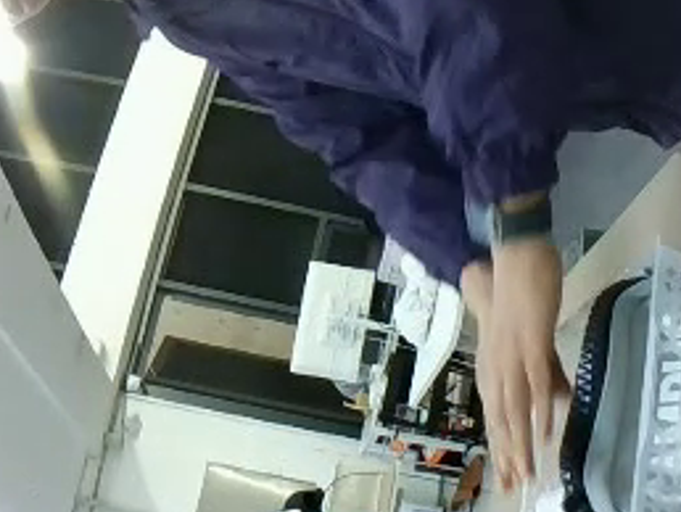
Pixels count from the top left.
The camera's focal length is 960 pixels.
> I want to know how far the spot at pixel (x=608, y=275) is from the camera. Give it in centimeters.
97.8 cm
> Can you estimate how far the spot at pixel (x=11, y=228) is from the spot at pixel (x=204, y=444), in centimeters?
259.6 cm
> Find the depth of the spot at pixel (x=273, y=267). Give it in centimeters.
683.6 cm
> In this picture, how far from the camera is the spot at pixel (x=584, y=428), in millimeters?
632 mm
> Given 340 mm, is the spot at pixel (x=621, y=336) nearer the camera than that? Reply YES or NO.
NO
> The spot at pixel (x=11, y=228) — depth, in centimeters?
428.0 cm
